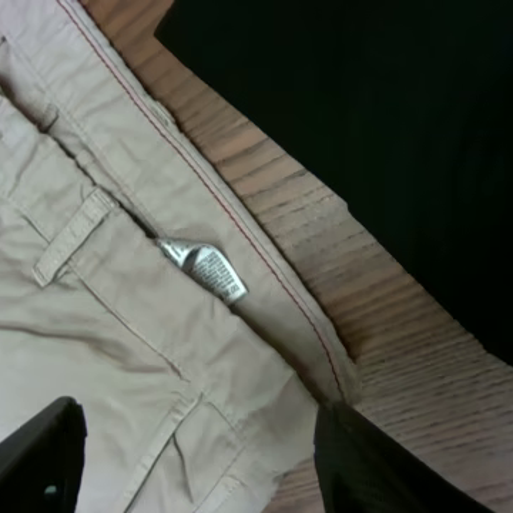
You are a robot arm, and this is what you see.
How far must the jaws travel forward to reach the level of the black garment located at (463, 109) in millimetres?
86
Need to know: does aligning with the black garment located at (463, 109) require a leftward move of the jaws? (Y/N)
N.
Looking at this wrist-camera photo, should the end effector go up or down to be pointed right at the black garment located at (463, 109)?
up
